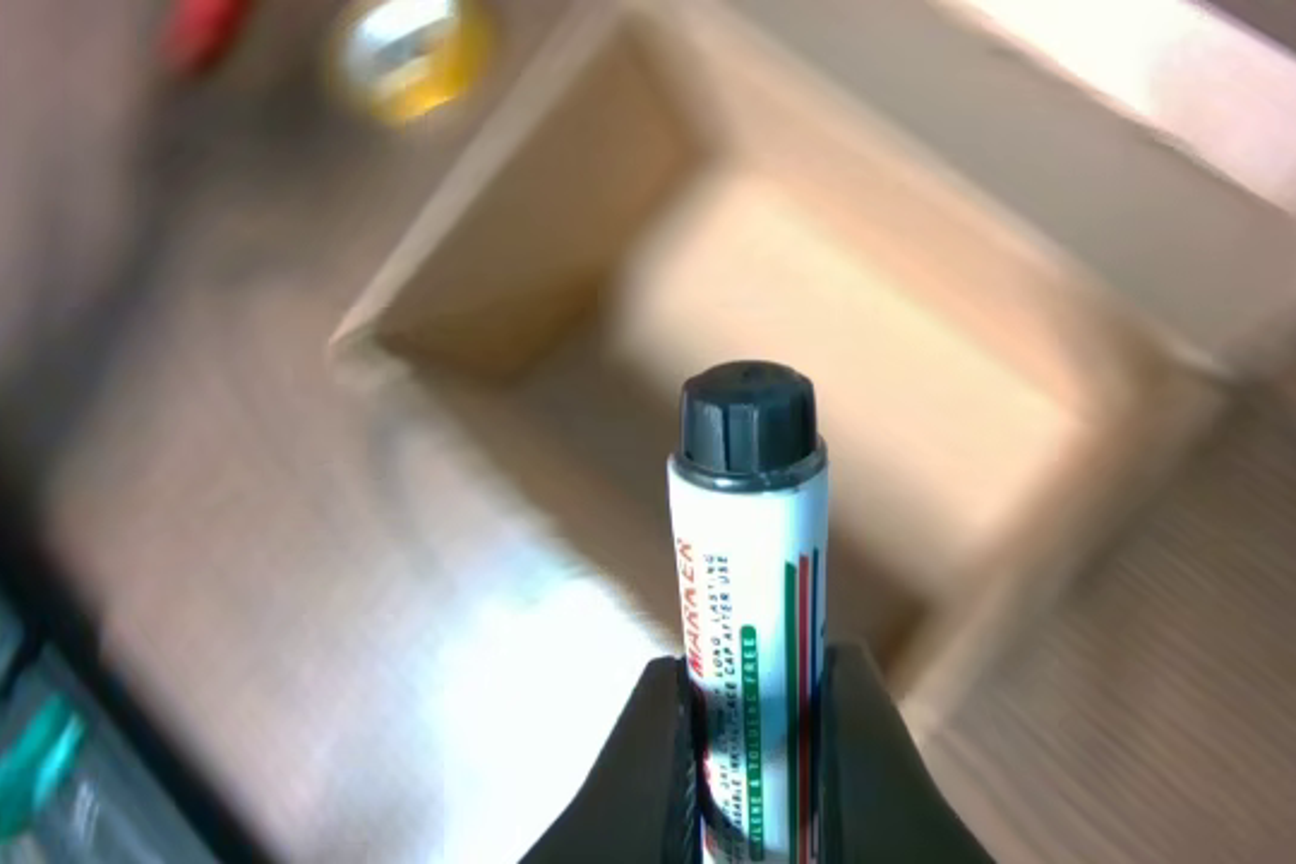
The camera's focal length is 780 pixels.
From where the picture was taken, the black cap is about 2.7 inches away.
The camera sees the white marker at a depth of 2.7 inches.
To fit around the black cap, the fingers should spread 0.5 inches.
